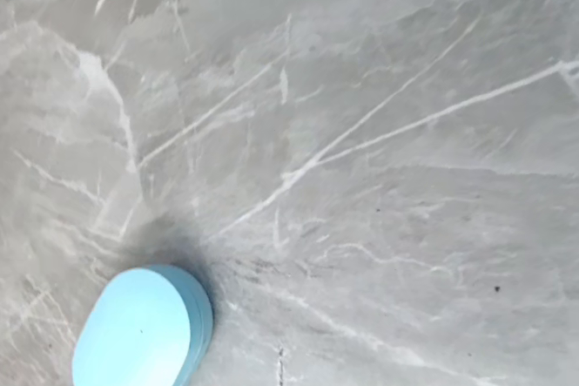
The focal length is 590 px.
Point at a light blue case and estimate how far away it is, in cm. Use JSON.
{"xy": [144, 337], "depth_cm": 20.4}
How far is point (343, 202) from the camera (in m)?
0.202
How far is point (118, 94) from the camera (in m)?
0.236
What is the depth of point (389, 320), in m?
0.197
